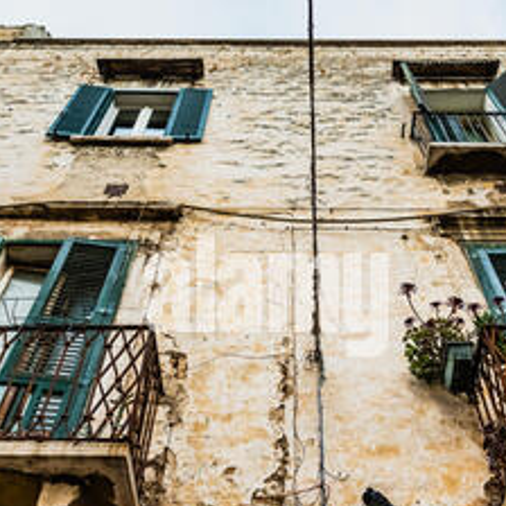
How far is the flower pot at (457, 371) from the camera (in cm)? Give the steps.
Endpoints: (460, 342), (457, 393)
True span ≈ 37.6 cm
Span in pixels = √((460 - 457)² + (393 - 342)²) = 51 px
Focal length ≈ 610 px
Depth = focal length · true span / span in pixels = 610 · 37.6 / 51 = 449.7 cm
